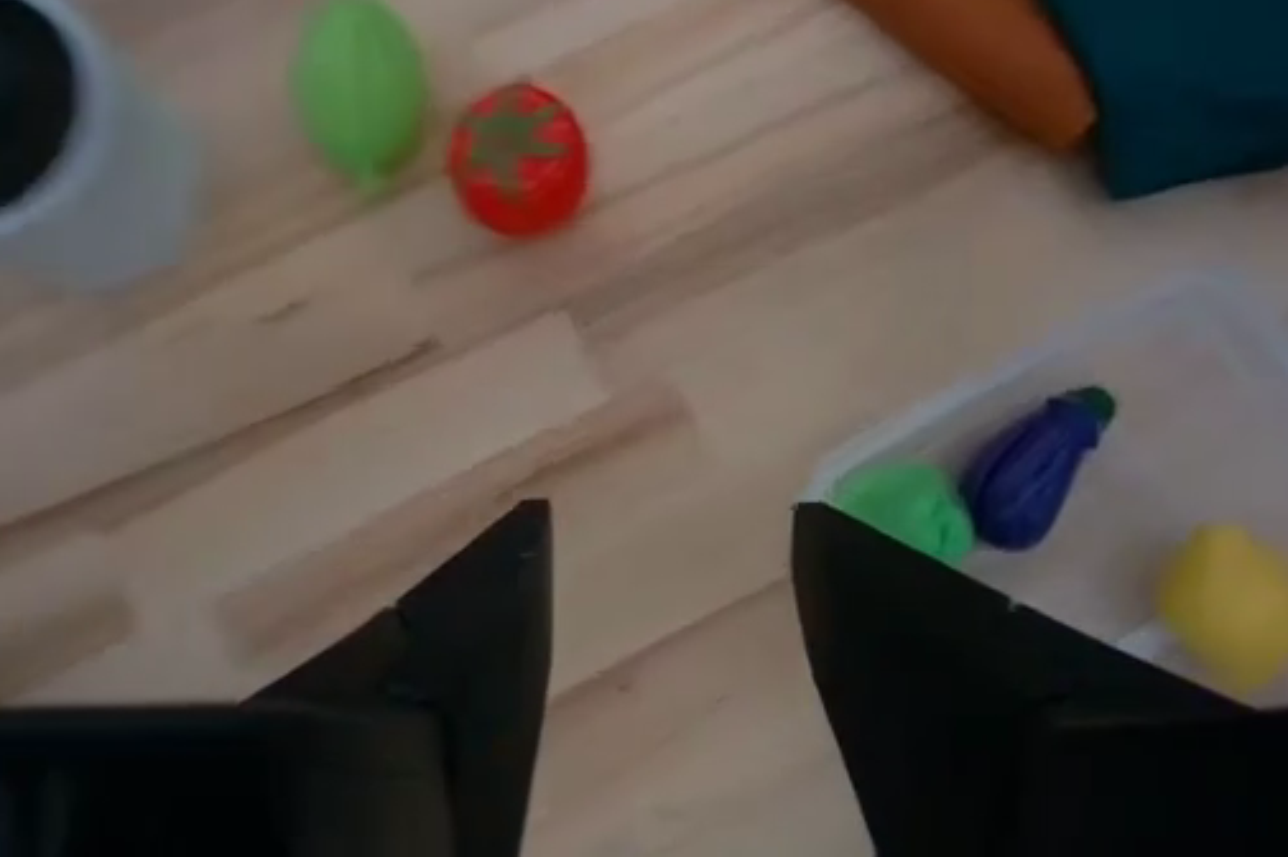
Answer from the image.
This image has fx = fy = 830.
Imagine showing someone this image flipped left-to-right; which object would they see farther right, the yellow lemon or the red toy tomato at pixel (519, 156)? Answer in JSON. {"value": "the red toy tomato"}
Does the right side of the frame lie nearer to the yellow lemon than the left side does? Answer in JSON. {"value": "yes"}
